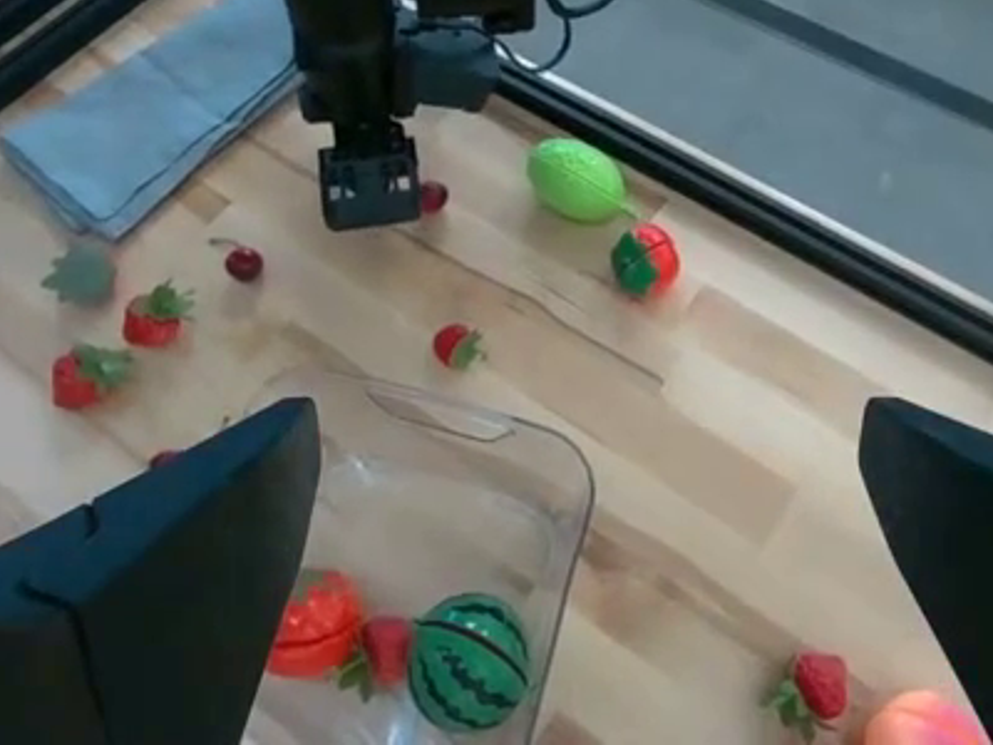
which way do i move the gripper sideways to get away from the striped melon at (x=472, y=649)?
right
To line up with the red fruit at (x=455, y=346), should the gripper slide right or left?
left
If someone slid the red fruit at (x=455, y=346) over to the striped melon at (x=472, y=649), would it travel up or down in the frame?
down
